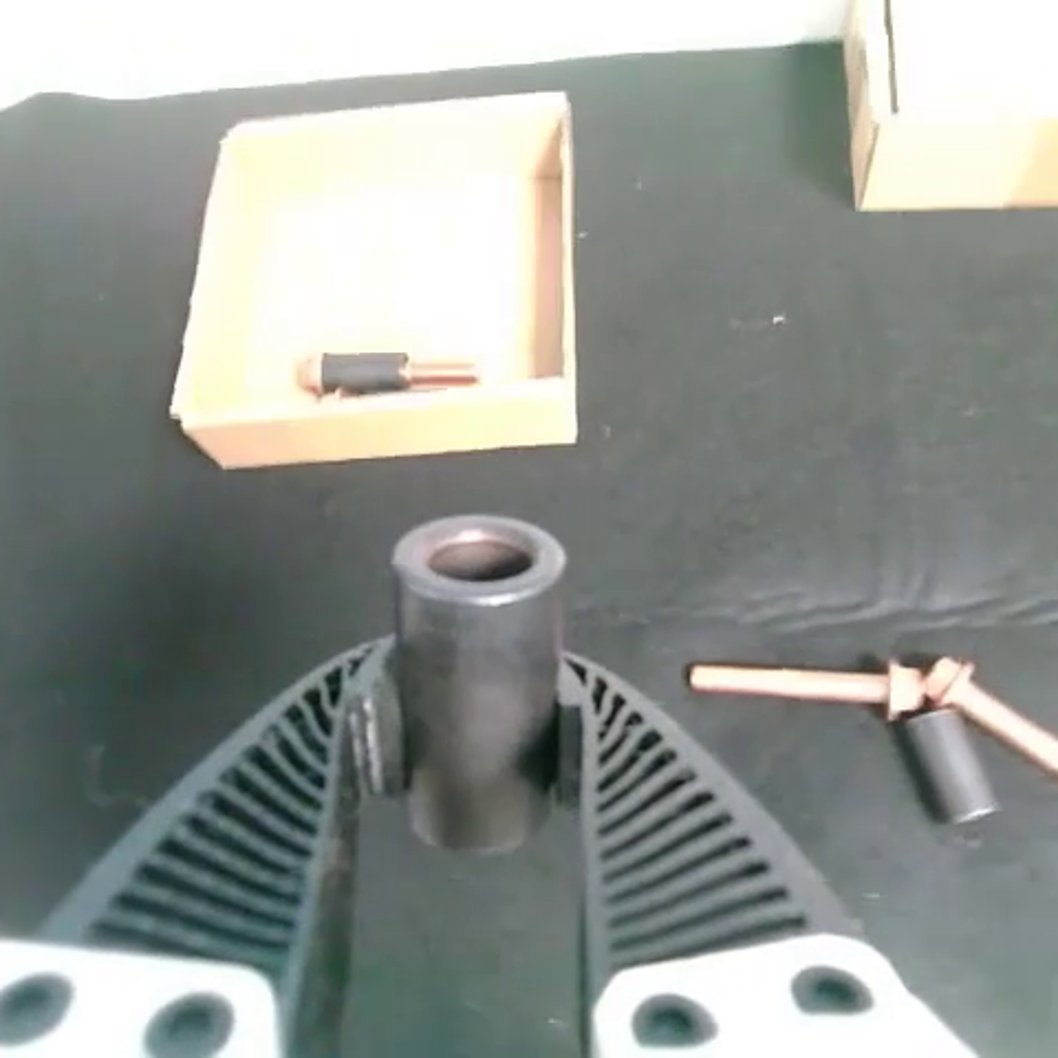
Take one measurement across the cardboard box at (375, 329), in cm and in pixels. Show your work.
Actual span ≈ 15.1 cm
Opposite edges: (361, 111), (384, 456)
Span in the image = √((384 - 361)² + (456 - 111)²) = 346 px
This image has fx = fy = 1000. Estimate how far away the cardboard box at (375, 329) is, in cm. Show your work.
Distance from the camera = focal length × actual span / span in the image = 1000 × 15.1 / 346 = 43.6 cm
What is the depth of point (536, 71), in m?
0.489
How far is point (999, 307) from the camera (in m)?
0.401
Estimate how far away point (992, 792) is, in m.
0.330
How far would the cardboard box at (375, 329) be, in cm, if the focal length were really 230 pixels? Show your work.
Distance from the camera = focal length × actual span / span in the image = 230 × 15.1 / 346 = 10.0 cm
